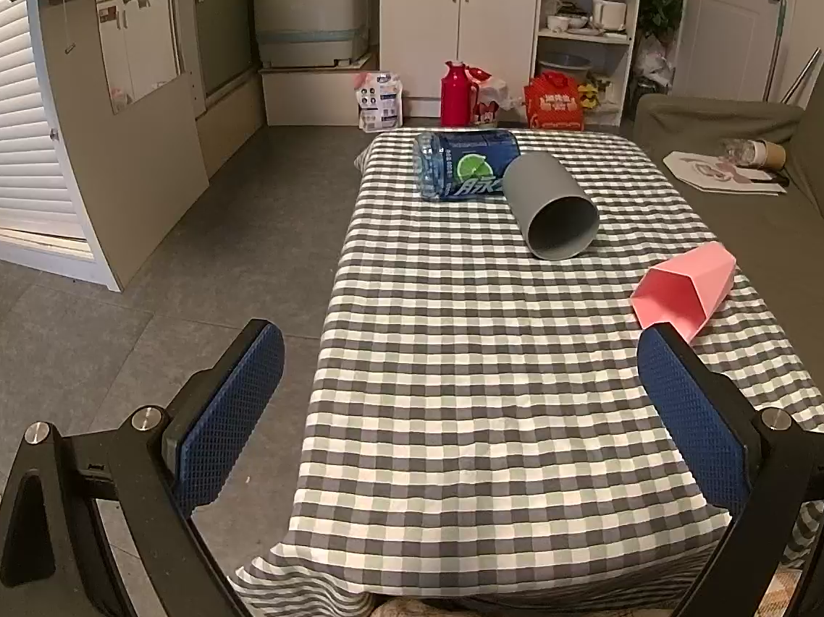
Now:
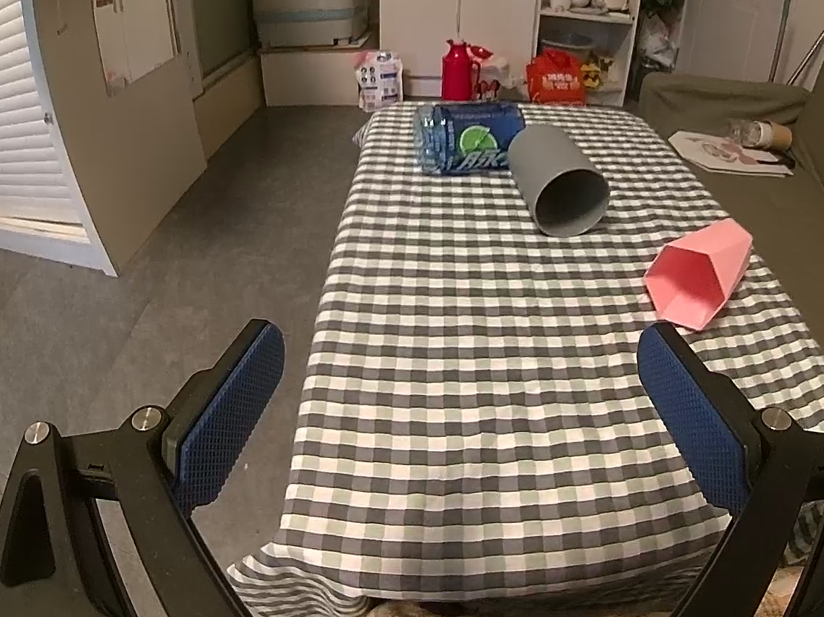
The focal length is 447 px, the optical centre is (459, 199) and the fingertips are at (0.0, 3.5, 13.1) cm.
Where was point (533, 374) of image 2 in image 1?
[524, 389]
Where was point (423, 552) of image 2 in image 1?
[422, 551]
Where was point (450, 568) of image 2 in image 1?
[447, 566]
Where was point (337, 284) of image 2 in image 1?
[340, 305]
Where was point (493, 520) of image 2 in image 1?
[486, 522]
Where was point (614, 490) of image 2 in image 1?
[599, 495]
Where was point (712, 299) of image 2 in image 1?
[694, 319]
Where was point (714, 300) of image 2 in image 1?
[696, 320]
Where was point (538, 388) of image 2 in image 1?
[528, 402]
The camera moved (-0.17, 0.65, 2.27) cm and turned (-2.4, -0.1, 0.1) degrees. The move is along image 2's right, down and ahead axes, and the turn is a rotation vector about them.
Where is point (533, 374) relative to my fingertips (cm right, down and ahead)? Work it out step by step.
In image 1: (524, 389)
Lens distortion: small
With the camera's turn undone = (524, 389) rotated by (2.4, 0.1, -0.1) degrees = (524, 367)
Disparity in x = 524 - 533 = -9 px, too small to triangulate
Estimated depth ~ 27.0 cm
Right of the camera ~ 4.8 cm
Down from the camera ~ 11.3 cm
Offset = (right, down, depth) - fingertips = (4.8, 11.3, 27.0) - (0.0, 3.5, 13.1) = (4.8, 7.8, 13.9) cm
Would closing now pinch that exact spot? no
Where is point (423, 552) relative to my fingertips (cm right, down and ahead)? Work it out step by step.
In image 1: (422, 551)
Lens distortion: too large to triangulate
Estimated depth ~ 17.0 cm
Right of the camera ~ -1.8 cm
Down from the camera ~ 17.6 cm
Offset = (right, down, depth) - fingertips = (-1.8, 17.6, 17.0) - (0.0, 3.5, 13.1) = (-1.8, 14.1, 3.9) cm
Would closing now pinch that exact spot? no
